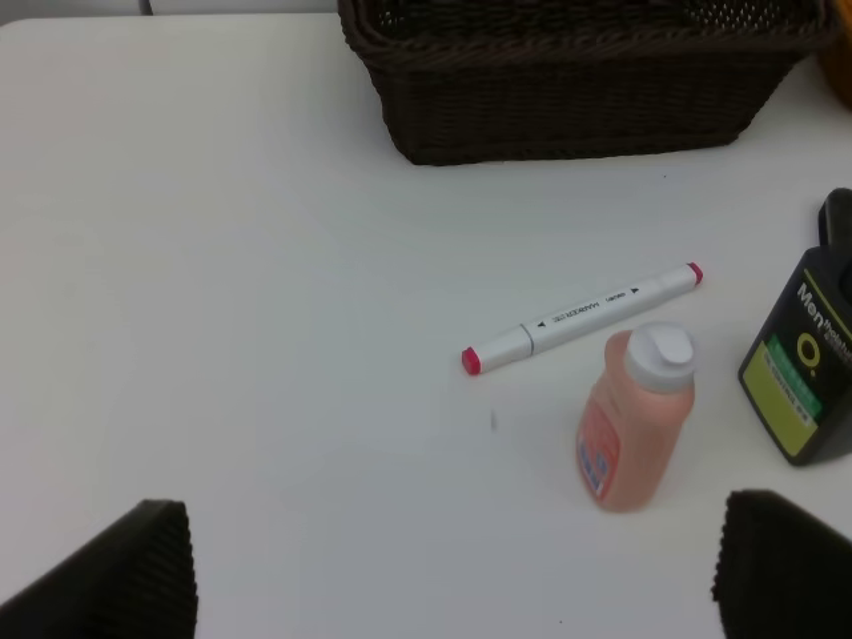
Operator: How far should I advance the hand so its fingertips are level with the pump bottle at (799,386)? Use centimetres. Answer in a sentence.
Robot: The forward offset of the pump bottle at (799,386) from the gripper's fingertips along the gripper's pointing direction is 23 cm.
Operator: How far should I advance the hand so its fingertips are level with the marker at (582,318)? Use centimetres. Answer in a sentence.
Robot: The forward offset of the marker at (582,318) from the gripper's fingertips along the gripper's pointing direction is 31 cm.
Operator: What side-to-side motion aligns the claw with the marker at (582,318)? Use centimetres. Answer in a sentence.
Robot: The arm's lateral step to align the jaws with the marker at (582,318) is 8 cm to the right.
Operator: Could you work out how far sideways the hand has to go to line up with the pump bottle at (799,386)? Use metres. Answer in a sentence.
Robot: Lining my fingers up with the pump bottle at (799,386) takes a sideways move of 0.17 m to the right.
